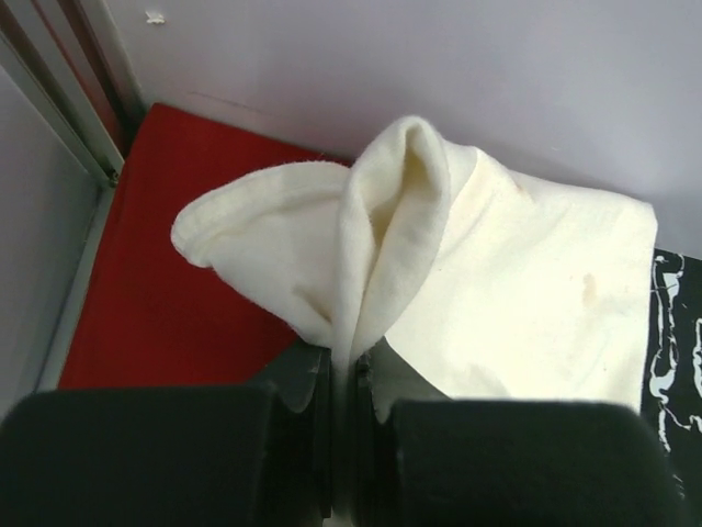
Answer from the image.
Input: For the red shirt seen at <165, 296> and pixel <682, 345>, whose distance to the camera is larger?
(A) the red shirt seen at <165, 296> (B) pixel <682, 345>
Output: (B)
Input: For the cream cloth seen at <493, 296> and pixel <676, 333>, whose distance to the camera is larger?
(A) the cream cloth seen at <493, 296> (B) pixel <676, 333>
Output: (B)
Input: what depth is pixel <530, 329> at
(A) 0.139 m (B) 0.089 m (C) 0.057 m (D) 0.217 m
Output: (D)
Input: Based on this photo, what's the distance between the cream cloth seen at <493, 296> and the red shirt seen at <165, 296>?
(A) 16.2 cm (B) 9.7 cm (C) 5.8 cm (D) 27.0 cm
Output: (A)
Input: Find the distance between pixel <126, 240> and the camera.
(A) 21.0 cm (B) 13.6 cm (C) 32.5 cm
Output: (A)
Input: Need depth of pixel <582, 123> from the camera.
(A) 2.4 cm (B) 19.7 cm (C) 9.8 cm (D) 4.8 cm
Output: (B)
